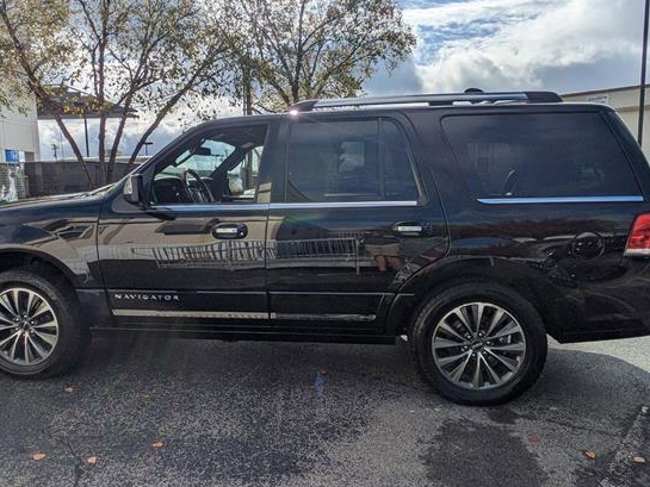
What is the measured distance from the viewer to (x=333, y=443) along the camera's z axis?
307cm

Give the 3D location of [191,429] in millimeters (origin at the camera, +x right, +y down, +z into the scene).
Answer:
(-825, 1146, 3227)

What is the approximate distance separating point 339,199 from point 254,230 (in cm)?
60

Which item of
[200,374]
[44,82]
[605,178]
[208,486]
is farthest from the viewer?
[44,82]

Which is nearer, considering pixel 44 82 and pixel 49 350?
pixel 49 350

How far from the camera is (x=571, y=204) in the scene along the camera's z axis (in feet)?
10.8

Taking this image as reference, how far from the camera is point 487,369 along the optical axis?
3493 mm

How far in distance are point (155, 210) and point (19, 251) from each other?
1.10 metres

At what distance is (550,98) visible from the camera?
3520 mm

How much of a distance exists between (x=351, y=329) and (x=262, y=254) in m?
0.79

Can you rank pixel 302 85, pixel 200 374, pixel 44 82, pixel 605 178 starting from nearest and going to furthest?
1. pixel 605 178
2. pixel 200 374
3. pixel 44 82
4. pixel 302 85

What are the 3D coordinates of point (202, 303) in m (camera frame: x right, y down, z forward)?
(-0.86, 0.42, 3.63)

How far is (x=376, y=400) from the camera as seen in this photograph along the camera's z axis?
3615 mm

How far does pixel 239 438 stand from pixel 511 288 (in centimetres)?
195

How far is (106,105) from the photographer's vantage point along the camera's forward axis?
14.0 m

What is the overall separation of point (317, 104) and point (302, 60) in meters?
13.2

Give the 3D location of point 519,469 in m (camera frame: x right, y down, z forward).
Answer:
(1.02, 1.19, 2.82)

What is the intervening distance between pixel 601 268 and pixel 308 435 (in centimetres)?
208

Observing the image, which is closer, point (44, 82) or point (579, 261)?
point (579, 261)

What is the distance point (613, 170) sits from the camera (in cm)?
332

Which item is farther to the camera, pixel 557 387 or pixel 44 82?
pixel 44 82

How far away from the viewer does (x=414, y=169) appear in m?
3.43

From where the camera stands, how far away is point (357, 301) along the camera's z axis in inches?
138
